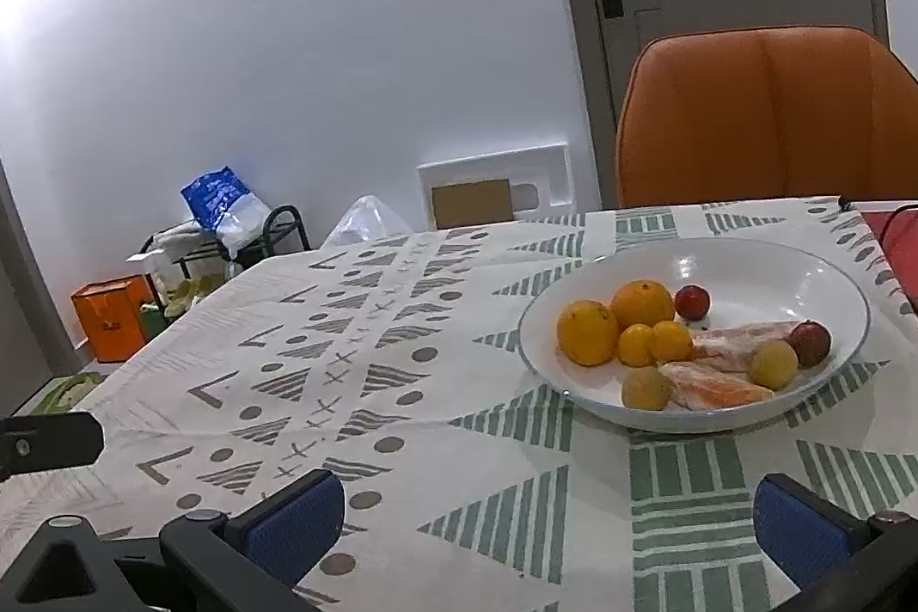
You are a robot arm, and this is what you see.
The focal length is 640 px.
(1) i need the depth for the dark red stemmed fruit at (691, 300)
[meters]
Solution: 0.416 meters.
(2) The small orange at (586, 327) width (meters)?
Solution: 0.037 meters.
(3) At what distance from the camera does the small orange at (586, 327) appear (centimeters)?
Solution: 38.4 centimeters.
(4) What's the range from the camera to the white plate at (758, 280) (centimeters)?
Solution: 42.5 centimeters.
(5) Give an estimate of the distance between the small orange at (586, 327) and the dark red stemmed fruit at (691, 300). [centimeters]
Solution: 8.0 centimeters.
